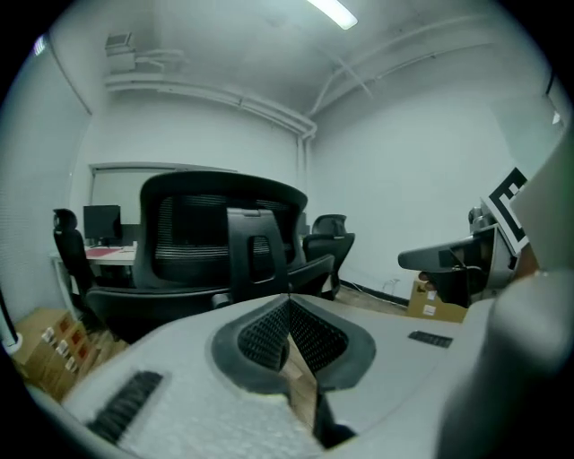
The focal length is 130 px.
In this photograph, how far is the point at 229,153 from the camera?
5.789 feet

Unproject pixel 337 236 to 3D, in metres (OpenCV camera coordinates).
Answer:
(0.400, 0.054, 1.038)

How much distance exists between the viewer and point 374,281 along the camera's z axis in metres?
1.713

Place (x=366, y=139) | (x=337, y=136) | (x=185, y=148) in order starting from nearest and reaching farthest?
(x=185, y=148)
(x=366, y=139)
(x=337, y=136)

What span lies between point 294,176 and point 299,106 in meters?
1.577

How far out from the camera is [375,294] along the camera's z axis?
5.531 feet

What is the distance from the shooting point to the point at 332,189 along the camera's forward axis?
2271mm

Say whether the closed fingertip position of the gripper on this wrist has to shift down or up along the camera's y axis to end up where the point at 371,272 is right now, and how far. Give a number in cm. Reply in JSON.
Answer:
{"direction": "down", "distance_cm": 57.4}

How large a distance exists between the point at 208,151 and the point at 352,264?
2.753m

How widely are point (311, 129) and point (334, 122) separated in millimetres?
467

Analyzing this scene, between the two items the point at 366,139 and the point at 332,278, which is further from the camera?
the point at 366,139

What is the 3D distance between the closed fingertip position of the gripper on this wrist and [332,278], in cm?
122.9

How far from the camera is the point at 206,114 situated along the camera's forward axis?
1506 mm

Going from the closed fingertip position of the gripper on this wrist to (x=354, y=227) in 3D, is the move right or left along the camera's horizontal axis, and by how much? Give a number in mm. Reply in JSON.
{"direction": "right", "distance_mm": 1033}

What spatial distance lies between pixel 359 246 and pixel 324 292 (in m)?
1.084

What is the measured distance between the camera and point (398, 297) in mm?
1411

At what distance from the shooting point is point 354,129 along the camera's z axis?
180.7cm

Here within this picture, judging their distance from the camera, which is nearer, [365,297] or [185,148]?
[185,148]

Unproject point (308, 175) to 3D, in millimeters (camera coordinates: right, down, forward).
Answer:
(412, -1086, 2576)

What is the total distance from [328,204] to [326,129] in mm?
1537

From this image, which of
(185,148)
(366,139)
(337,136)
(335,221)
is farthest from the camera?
(337,136)

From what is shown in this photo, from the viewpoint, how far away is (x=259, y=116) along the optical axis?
78.58 inches

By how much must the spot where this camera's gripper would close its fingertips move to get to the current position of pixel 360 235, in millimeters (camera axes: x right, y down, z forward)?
(1099, 35, 1778)

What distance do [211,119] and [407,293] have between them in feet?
12.215

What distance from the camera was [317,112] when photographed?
2.394m

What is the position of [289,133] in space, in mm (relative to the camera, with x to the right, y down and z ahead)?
(36, -1935, 2374)

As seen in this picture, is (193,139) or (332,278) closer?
(332,278)
